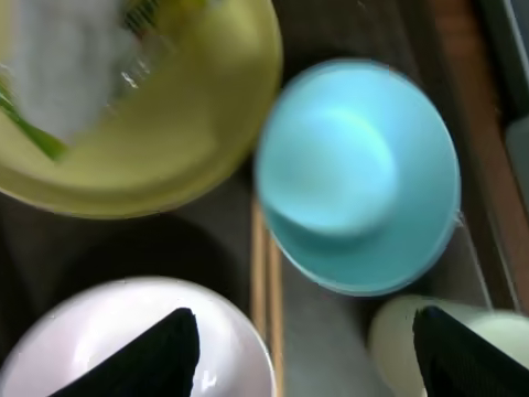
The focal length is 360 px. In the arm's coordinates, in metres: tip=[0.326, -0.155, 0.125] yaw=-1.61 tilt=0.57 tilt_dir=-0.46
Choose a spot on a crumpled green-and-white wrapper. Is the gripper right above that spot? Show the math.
Crumpled green-and-white wrapper: at (64, 72)
Spot straight below the gripper: (247, 266)
Gap right in the picture ≈ -0.091 m
Gap up in the picture ≈ 0.096 m
Picture right, in the arm's axes = (cos(yaw), sin(yaw)) = (cos(-1.61), sin(-1.61)) = (-0.039, -0.999)
Picture up, in the arm's axes = (-sin(yaw), cos(yaw)) = (0.999, -0.039)
Move = gap right × picture right + gap up × picture up = -0.091 × (-0.039, -0.999) + 0.096 × (0.999, -0.039) = (0.099, 0.087) m
Target = tip + move = (0.326, -0.155) + (0.099, 0.087) = (0.425, -0.068) m
Distance to move = √(0.099² + 0.087²) = 0.132 m
Lined up (within 0.02 m)? 0.132 ≥ 0.02, so no
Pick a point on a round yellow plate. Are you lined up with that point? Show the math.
Round yellow plate: at (196, 137)
Spot straight below the gripper: (247, 266)
Gap right in the picture ≈ -0.032 m
Gap up in the picture ≈ 0.078 m
Picture right, in the arm's axes = (cos(yaw), sin(yaw)) = (cos(-1.61), sin(-1.61)) = (-0.039, -0.999)
Picture up, in the arm's axes = (-sin(yaw), cos(yaw)) = (0.999, -0.039)
Move = gap right × picture right + gap up × picture up = -0.032 × (-0.039, -0.999) + 0.078 × (0.999, -0.039) = (0.079, 0.029) m
Target = tip + move = (0.326, -0.155) + (0.079, 0.029) = (0.405, -0.126) m
Distance to move = √(0.079² + 0.029²) = 0.084 m
Lined up (within 0.02 m)? 0.084 ≥ 0.02, so no
